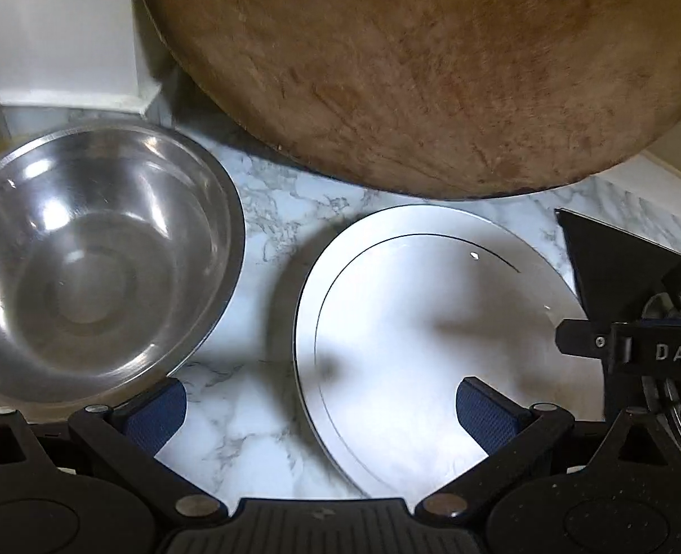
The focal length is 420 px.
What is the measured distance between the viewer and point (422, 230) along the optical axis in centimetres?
27.6

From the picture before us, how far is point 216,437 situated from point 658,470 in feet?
0.628

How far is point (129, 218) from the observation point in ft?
0.788

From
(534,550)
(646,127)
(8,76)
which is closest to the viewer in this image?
(534,550)

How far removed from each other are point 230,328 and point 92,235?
0.356 ft

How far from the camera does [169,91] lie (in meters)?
0.274

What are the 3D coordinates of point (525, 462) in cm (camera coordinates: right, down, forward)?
(3.7, 3.7, 7.2)

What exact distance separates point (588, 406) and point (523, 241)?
12.6 centimetres

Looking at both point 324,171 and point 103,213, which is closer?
point 103,213

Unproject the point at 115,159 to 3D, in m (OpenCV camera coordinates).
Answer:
(-0.136, -0.072, 0.224)

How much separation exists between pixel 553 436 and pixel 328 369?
0.161 metres

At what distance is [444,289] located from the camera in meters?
0.272

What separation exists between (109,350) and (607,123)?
35.4cm

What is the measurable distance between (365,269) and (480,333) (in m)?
0.088

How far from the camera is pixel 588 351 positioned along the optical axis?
0.173 metres

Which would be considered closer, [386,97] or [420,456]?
[420,456]

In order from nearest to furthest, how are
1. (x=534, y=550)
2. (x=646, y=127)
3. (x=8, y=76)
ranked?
(x=534, y=550), (x=8, y=76), (x=646, y=127)

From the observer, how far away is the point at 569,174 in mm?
294

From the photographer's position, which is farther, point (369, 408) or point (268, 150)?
point (268, 150)

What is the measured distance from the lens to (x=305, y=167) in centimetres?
31.5

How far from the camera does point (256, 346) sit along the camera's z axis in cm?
22.8

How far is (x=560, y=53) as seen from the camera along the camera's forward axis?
0.667ft

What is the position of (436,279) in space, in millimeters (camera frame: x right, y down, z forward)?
(63, 2, 273)
